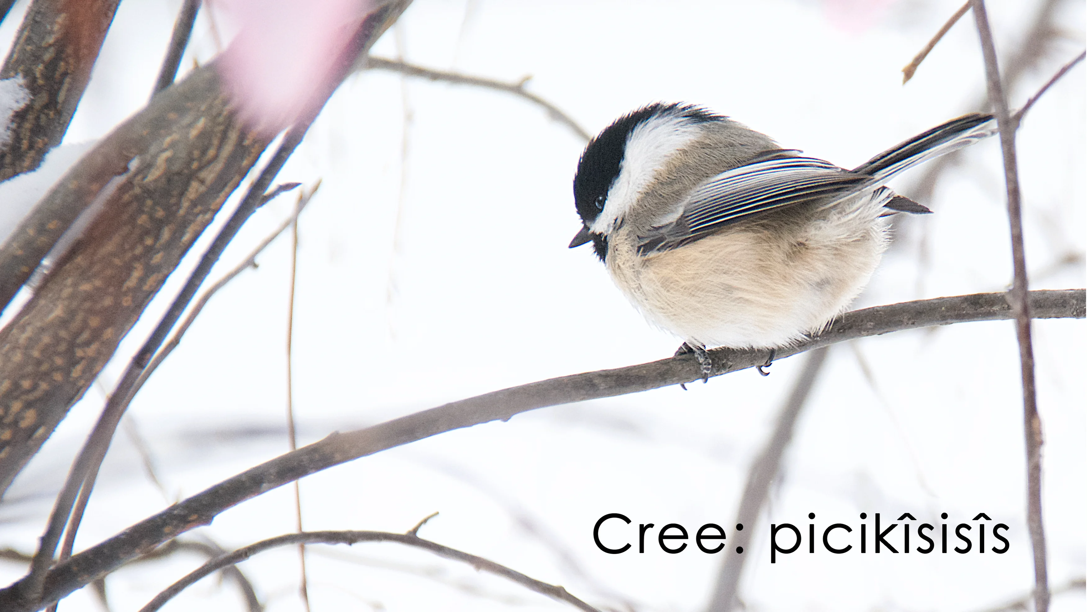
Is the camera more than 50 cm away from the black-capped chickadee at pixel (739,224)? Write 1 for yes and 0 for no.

0

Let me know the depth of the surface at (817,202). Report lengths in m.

0.295 m

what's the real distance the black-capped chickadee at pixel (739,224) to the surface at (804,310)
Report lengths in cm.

3.0 cm

